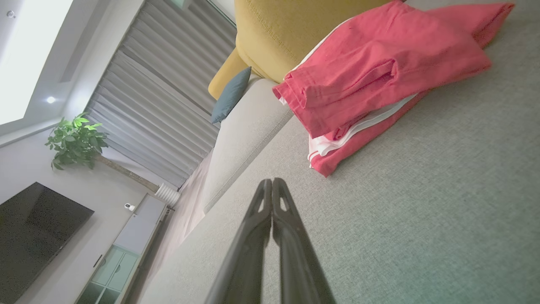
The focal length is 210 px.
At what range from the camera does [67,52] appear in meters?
2.591

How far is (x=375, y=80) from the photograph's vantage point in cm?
18.2

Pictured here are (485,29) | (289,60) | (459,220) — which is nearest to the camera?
(459,220)

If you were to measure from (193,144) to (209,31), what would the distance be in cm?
189.0

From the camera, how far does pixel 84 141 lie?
2844 millimetres

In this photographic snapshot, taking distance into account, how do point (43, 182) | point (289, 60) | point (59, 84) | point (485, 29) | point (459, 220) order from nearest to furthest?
1. point (459, 220)
2. point (485, 29)
3. point (289, 60)
4. point (43, 182)
5. point (59, 84)

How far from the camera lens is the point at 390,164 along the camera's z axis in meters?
0.183

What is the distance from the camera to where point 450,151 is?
152 millimetres

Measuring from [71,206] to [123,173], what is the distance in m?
1.014

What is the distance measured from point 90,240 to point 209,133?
2331mm

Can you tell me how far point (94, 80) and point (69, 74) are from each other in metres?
0.299

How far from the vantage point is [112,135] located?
361.2 cm

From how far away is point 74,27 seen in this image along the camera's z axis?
2436 millimetres

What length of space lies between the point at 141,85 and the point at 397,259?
4157 mm

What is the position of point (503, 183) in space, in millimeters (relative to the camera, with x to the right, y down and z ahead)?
(142, 9, 120)

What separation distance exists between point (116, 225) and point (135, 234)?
0.516 metres

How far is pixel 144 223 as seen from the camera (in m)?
2.645

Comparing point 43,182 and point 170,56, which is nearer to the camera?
point 43,182

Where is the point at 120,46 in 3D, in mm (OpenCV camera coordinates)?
(-2295, -1868, 3069)

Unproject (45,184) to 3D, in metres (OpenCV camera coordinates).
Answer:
(-2.752, 0.194, 2.418)

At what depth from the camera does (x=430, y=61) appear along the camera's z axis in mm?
153

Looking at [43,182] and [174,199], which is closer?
[43,182]

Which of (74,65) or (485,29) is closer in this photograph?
(485,29)
